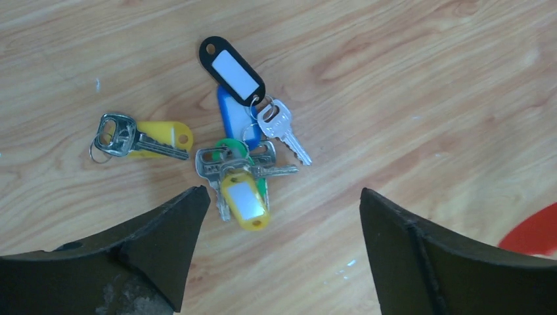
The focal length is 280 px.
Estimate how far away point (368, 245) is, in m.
0.13
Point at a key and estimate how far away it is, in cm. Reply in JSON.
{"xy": [277, 128], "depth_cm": 19.2}
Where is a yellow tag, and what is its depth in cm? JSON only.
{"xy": [244, 200], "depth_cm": 17.7}
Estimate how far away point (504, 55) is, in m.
0.24
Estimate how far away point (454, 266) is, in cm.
6.7
